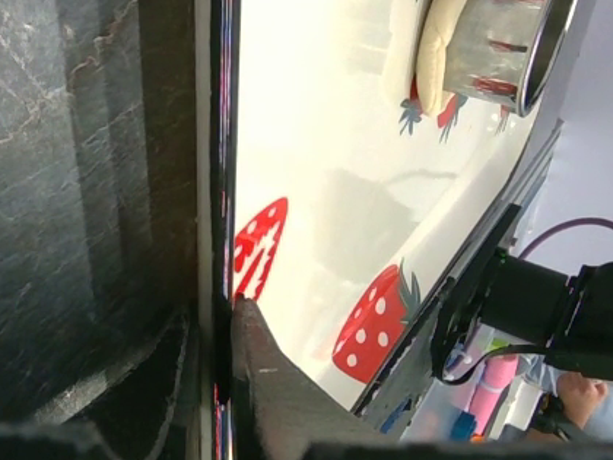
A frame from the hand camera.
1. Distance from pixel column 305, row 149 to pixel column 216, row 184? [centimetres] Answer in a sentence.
My estimate is 5.7 centimetres.
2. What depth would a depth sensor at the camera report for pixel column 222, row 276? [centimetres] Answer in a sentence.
The depth is 12.7 centimetres.
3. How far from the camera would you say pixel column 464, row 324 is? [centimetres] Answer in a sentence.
The depth is 51.6 centimetres.
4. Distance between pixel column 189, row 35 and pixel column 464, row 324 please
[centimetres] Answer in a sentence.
It comes to 44.0 centimetres.
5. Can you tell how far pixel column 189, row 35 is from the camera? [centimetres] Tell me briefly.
11.5 centimetres.
